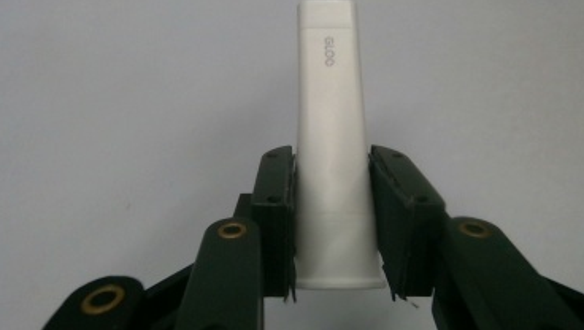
- Which is more close to camera, the surface at x=319, y=37 or the surface at x=173, y=219?
- The surface at x=319, y=37, by the look of it.
- Check whether the distance from the camera to the surface at x=440, y=7 is below 49 centimeters. Write 1 for yes and 0 for no.
- 1
- Estimate the distance that separates the surface at x=361, y=264 and the surface at x=173, y=219. I need it in cm.
- It's about 9.8 centimeters.
- Guess how far the surface at x=210, y=48 is from the lens. I need it in cm.
- That's 20.4 centimeters.
- Okay, how far behind the surface at x=361, y=264 does the surface at x=267, y=86 sit in cm?
- 10.2 centimeters more distance.
